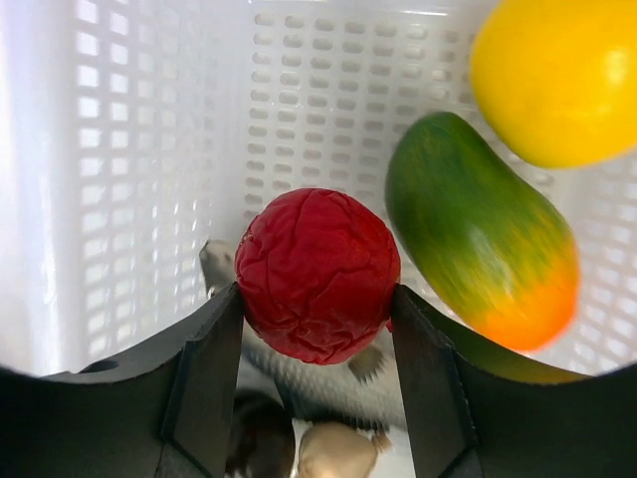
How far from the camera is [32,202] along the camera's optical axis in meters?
0.130

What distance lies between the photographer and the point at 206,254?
0.206 meters

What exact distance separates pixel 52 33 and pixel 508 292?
18.8cm

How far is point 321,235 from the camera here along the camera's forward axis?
0.415 ft

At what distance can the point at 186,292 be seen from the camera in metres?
0.207

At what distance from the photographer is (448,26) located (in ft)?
0.631

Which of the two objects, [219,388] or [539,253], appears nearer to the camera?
[219,388]

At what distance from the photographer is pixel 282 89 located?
20.8 centimetres

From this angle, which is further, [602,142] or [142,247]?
[142,247]

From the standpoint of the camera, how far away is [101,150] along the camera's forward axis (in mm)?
143

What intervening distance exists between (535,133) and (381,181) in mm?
82

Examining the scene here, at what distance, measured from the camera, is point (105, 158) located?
0.478 ft

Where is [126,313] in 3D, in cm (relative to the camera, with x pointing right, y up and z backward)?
(-8.5, -3.1, -16.9)

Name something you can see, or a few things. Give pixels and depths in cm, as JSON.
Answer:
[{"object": "mango", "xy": [479, 239], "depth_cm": 16.2}, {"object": "red ball", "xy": [317, 274], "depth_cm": 12.3}, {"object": "grey fish", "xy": [298, 372], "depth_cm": 20.4}, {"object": "yellow fruit", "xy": [557, 76], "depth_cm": 13.3}]

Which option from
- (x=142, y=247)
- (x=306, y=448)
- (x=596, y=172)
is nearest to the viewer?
(x=142, y=247)

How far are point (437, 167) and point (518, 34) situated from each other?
55mm

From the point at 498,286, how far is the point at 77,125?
171mm

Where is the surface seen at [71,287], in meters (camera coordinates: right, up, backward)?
(-0.092, -0.016, -0.142)
